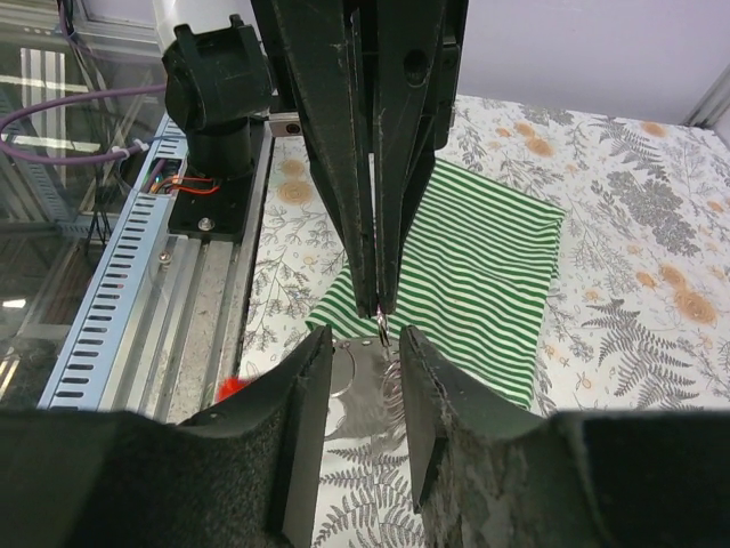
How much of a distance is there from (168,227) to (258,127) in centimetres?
17.5

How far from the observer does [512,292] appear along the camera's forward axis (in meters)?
0.431

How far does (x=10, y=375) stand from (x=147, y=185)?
23.2 cm

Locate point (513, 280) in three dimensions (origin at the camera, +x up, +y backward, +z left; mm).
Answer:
(-1, -442, -143)

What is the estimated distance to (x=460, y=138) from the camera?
599mm

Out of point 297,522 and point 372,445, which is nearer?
point 297,522

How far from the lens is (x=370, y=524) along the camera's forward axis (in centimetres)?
30.3

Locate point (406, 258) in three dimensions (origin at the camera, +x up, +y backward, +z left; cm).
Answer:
(2.0, -44.1, -3.7)

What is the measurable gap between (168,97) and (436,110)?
310 mm

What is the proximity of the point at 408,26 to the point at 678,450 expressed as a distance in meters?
0.125

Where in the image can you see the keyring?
(382, 333)

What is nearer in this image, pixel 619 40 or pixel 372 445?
pixel 372 445

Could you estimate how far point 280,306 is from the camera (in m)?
0.397

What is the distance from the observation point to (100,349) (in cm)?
34.5

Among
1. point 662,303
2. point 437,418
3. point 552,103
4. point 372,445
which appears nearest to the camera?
point 437,418

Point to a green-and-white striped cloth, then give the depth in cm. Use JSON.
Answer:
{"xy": [480, 274], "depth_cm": 44.0}

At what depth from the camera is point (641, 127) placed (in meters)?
0.703

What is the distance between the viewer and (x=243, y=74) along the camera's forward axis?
37.2 centimetres

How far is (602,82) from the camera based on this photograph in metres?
0.738
